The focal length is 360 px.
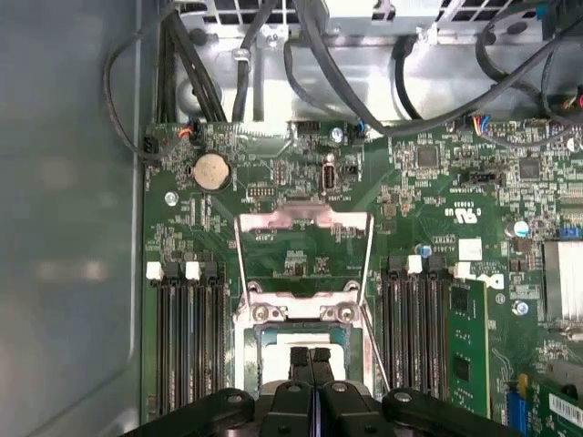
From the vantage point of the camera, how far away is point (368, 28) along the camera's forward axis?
0.443ft

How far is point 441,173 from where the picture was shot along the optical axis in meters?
0.205

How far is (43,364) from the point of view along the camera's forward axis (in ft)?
0.415

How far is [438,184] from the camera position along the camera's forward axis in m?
0.205

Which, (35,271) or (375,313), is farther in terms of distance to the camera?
(375,313)

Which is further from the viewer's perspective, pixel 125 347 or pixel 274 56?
pixel 274 56

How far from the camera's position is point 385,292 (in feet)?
0.651

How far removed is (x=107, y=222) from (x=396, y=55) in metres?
0.188

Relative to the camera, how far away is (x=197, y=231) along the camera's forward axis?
0.205 meters

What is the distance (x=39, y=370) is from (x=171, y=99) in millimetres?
164

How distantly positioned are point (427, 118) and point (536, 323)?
133 millimetres

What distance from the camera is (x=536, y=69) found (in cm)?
20.7

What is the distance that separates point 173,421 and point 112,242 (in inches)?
4.33

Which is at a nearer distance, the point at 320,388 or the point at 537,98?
the point at 320,388

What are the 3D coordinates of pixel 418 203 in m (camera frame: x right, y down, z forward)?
(0.073, -0.011, 0.204)

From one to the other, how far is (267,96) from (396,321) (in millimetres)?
154

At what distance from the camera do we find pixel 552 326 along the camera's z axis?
198 millimetres

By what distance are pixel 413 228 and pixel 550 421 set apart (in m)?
0.110

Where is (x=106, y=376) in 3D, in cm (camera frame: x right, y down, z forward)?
(-8.6, 7.3, 16.8)

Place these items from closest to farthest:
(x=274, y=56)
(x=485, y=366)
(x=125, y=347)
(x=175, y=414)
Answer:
(x=175, y=414) < (x=485, y=366) < (x=125, y=347) < (x=274, y=56)

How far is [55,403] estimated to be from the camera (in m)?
0.133

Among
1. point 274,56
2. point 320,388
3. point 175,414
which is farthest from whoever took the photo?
point 274,56

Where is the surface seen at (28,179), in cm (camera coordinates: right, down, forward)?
(-8.6, -1.4, 11.8)
